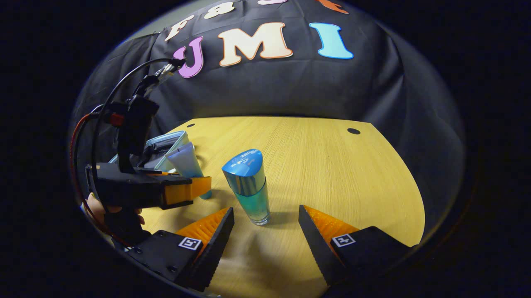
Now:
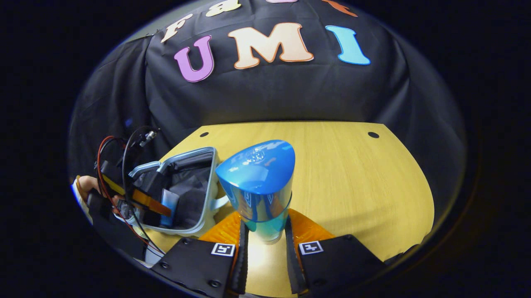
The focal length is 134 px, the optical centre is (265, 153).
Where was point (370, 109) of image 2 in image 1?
[355, 106]
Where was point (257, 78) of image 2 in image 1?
[239, 74]
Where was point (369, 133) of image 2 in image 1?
[349, 129]
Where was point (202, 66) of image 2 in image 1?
[194, 64]
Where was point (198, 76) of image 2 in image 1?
[190, 73]
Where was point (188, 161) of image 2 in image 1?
[166, 143]
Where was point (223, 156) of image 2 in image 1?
[196, 142]
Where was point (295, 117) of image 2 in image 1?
[273, 112]
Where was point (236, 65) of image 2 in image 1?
[221, 63]
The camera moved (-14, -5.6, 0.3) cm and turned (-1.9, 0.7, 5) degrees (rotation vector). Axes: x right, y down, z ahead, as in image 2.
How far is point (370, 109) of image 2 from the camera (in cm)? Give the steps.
Same point in image 1: (355, 106)
Lens distortion: too large to triangulate
Depth ~ 48.7 cm
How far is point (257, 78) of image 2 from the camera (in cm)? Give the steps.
Same point in image 1: (239, 74)
Lens distortion: too large to triangulate
Depth ~ 54.0 cm
